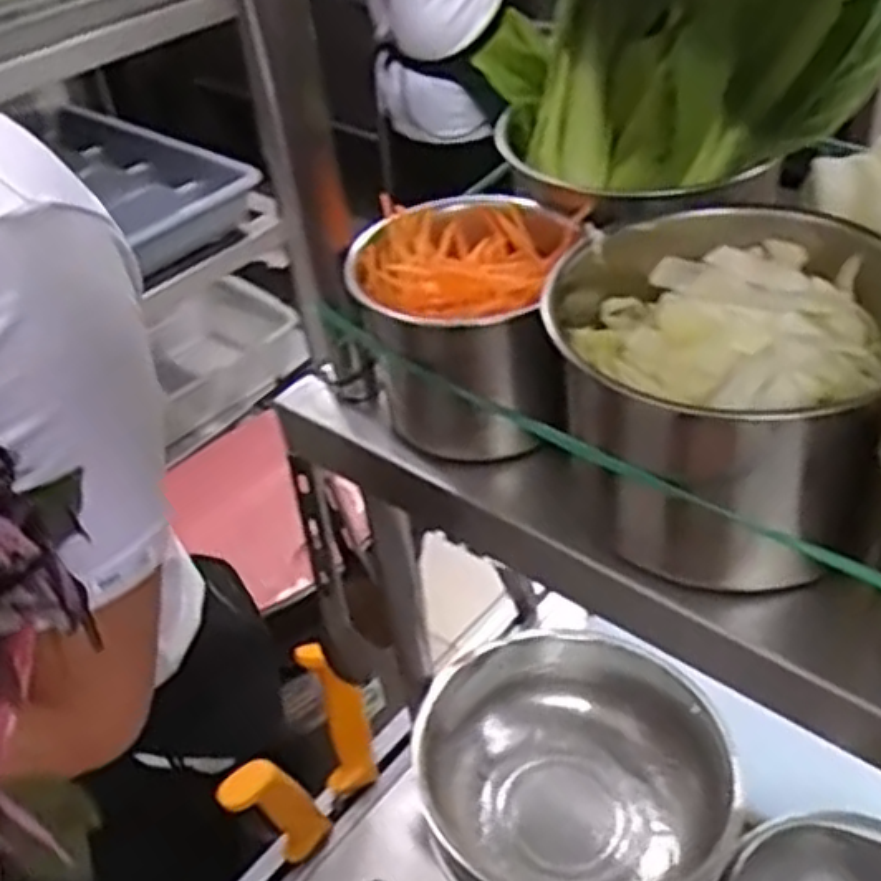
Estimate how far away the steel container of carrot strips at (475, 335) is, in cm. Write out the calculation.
Edges: (460, 198), (460, 463)
Real size ≈ 13.4 cm
Size in pixels = 463 − 198 = 265 px
Focal length ≈ 980 px
Distance = focal length × real size / size in pixels = 980 × 13.4 / 265 = 49.6 cm
